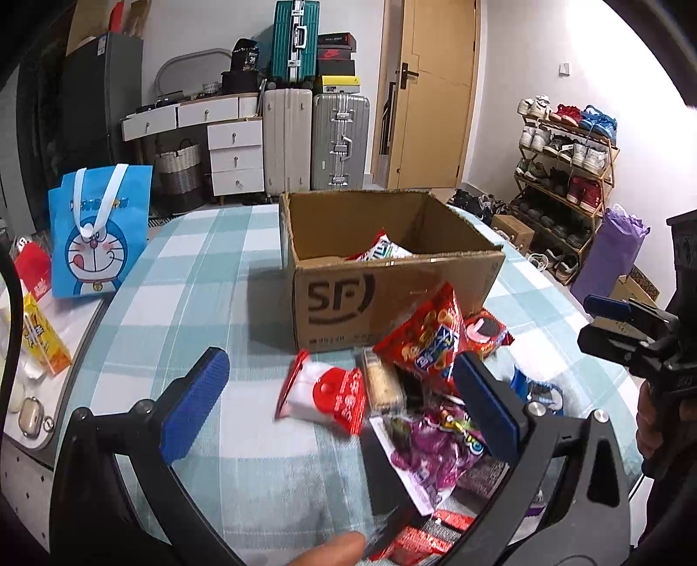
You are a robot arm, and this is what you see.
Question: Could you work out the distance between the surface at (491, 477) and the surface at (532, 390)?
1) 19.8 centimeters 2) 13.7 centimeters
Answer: 2

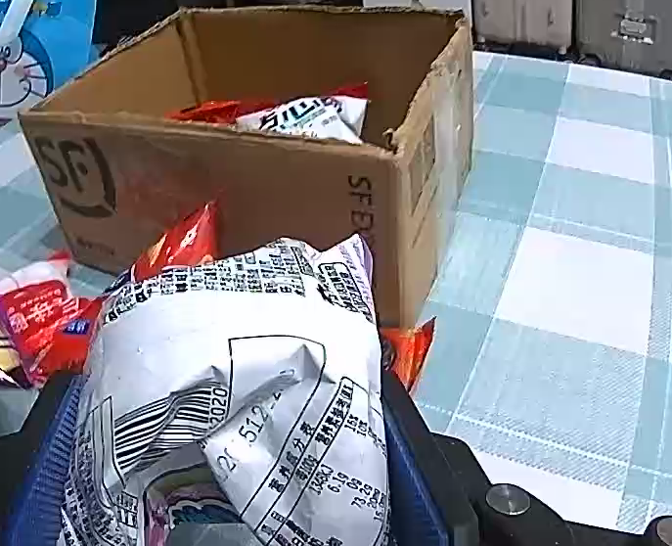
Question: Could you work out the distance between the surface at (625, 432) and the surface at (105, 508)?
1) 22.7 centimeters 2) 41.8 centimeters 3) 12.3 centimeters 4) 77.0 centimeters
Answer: 1

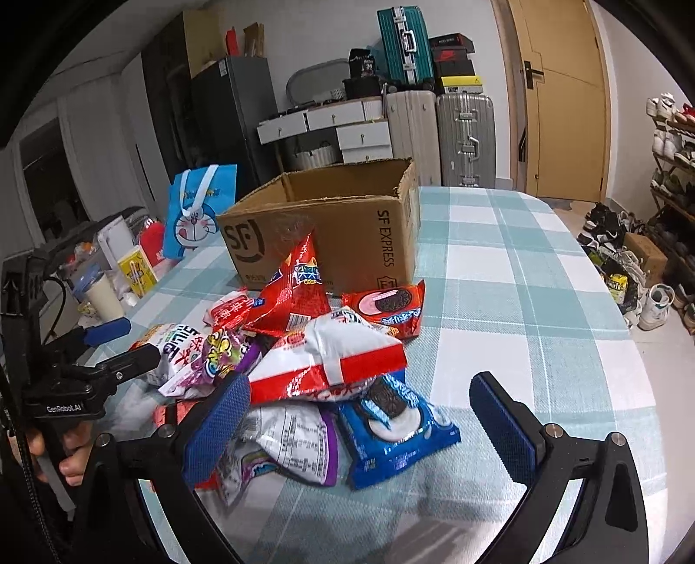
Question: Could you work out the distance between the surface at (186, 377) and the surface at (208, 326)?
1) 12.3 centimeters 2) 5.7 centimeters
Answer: 1

